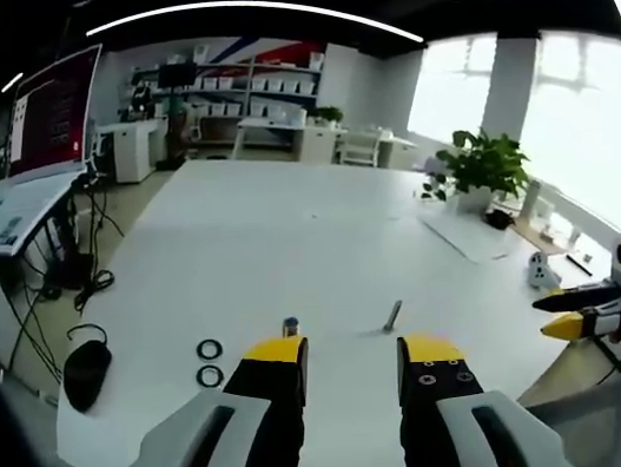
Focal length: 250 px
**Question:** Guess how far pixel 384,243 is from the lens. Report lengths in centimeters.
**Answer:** 58.0 centimeters

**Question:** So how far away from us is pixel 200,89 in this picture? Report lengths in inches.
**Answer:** 162.6 inches

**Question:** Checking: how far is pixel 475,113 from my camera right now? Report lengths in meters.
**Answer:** 2.448 meters

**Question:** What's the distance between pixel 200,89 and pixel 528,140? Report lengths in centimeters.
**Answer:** 553.3 centimeters

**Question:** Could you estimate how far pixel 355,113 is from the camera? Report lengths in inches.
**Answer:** 193.9 inches

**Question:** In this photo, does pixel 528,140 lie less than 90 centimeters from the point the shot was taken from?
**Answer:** no

